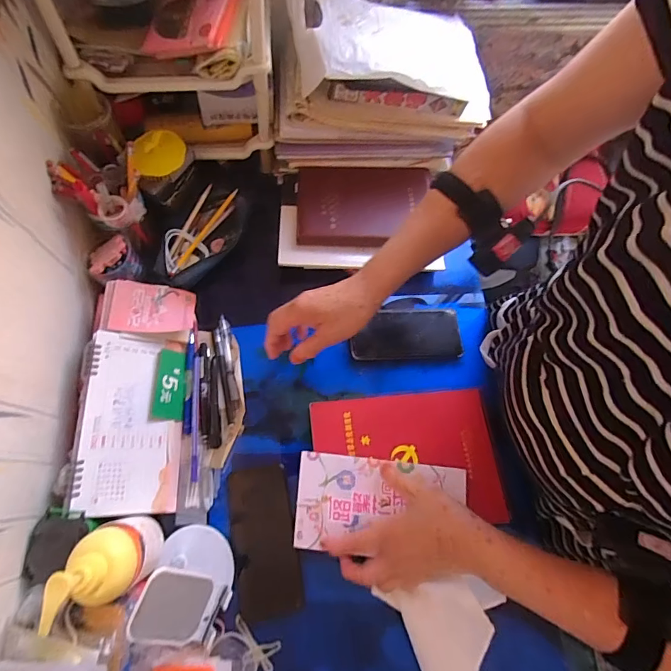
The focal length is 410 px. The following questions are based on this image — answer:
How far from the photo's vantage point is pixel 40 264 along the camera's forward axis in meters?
0.440

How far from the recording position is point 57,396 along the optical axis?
481 millimetres

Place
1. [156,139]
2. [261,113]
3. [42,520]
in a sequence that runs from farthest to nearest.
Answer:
[261,113]
[156,139]
[42,520]

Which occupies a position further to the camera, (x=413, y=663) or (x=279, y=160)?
(x=279, y=160)

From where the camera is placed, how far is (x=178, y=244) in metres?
0.604

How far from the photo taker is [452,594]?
52.1cm

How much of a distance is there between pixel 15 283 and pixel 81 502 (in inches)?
9.95

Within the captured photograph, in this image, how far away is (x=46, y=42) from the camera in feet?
1.349

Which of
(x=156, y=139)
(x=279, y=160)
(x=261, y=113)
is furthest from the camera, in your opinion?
(x=279, y=160)

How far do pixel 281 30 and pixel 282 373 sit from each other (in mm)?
517

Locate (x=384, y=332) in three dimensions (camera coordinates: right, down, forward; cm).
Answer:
(6.7, -0.9, 62.0)

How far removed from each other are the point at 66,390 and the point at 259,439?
0.260m

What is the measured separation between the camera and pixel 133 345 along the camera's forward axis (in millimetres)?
524

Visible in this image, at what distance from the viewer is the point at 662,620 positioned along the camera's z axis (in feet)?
1.181

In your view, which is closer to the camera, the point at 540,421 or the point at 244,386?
the point at 540,421

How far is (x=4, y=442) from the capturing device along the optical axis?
1.263 feet

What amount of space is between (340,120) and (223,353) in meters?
0.385

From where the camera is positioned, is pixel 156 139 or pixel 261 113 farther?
pixel 261 113

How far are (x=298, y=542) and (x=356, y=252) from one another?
401 millimetres

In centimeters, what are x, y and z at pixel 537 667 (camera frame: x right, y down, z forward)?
(21.8, 36.6, 52.8)

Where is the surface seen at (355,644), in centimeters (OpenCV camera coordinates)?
(1.7, 35.2, 51.8)

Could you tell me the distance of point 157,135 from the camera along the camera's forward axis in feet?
1.702

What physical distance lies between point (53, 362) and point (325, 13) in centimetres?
57.5
